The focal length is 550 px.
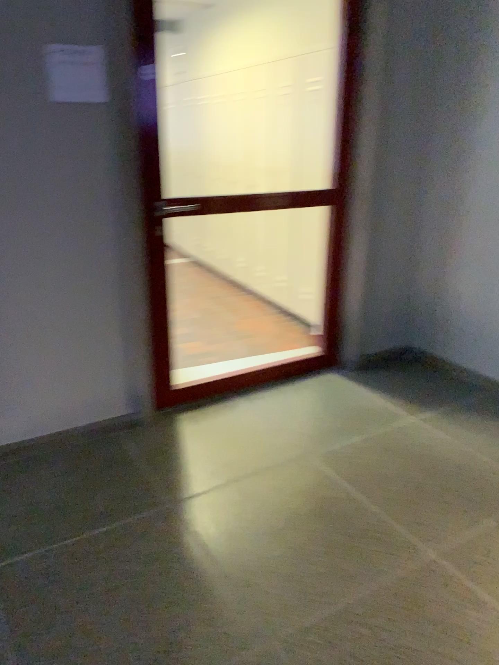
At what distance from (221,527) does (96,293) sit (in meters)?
1.15

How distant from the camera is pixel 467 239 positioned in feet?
10.4

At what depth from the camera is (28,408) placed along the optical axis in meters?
2.48

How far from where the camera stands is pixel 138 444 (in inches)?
103

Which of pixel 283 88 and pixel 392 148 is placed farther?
pixel 283 88

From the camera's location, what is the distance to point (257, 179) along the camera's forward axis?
15.4 ft

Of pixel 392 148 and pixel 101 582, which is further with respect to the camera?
pixel 392 148

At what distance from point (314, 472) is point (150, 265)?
118 cm

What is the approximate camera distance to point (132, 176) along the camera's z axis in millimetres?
2383

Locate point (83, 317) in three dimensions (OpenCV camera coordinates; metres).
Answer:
(-0.74, -0.04, 2.49)

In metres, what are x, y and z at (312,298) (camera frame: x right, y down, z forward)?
(0.47, -0.20, 4.11)

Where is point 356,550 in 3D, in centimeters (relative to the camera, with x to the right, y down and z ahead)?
(38, 79, 194)

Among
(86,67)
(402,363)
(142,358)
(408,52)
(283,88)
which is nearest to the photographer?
(86,67)

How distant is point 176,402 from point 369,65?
2030 mm

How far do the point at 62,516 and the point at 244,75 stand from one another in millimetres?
3862

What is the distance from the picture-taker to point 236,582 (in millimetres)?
1805

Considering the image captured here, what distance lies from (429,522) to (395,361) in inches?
61.4

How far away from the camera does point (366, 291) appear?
3287 mm

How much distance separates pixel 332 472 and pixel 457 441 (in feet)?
2.23

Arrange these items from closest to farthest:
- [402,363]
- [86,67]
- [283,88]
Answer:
[86,67] → [402,363] → [283,88]

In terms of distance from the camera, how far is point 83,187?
7.62 feet

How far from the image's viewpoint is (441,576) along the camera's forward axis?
6.03 feet

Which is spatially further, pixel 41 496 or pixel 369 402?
pixel 369 402
